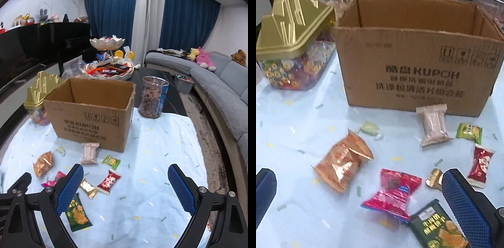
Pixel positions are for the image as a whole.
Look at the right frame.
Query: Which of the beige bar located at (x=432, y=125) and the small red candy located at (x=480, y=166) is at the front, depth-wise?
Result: The small red candy
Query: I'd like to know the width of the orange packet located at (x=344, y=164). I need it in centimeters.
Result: 4.7 cm
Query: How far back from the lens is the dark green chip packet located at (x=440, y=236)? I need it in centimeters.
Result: 19.2 cm
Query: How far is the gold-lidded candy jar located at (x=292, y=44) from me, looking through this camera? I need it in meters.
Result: 0.327 m
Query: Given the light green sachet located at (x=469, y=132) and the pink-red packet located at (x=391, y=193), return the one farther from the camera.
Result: The light green sachet
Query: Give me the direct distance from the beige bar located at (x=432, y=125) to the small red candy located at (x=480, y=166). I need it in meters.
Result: 0.093 m
